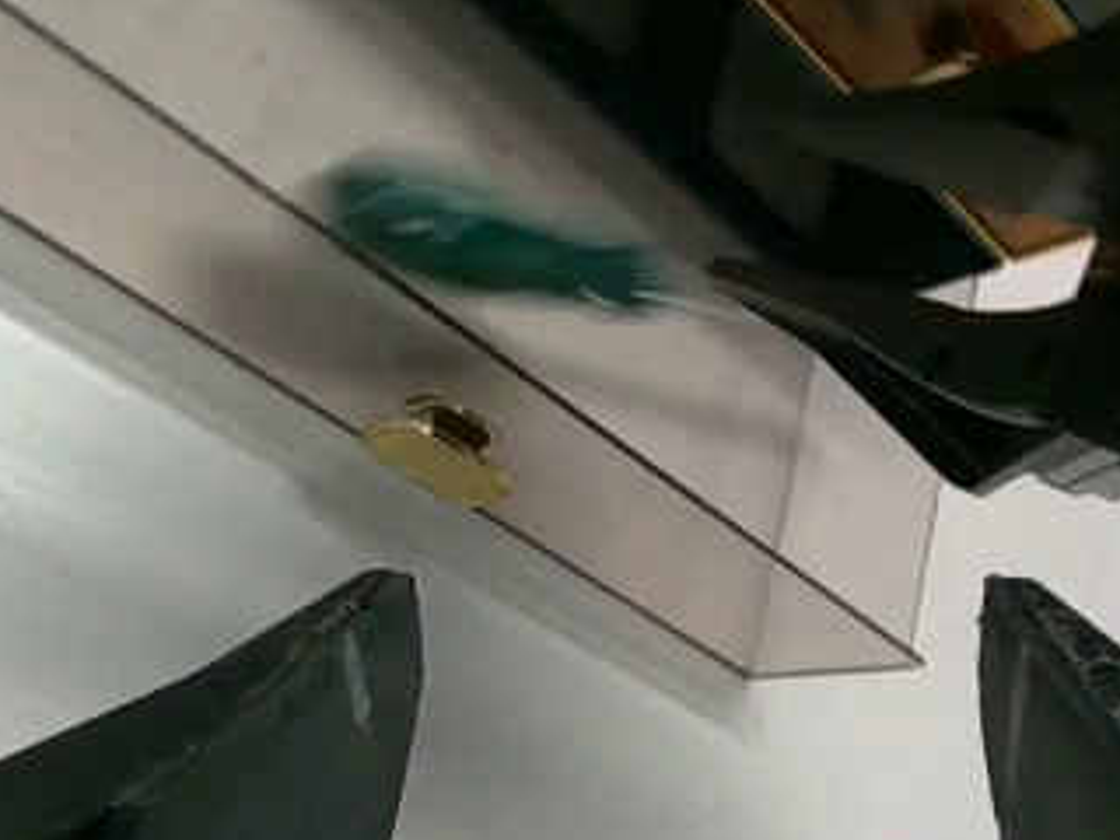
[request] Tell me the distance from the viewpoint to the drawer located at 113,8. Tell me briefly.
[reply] Maybe 34.3 centimetres.
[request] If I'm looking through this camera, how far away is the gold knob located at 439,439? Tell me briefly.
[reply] Around 33.7 centimetres.
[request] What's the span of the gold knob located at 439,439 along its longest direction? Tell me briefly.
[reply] Roughly 3.3 centimetres at its longest.
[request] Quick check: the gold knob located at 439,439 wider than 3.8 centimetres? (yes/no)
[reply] No.
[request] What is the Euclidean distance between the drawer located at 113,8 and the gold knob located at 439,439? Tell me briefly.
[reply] Around 13.7 centimetres.
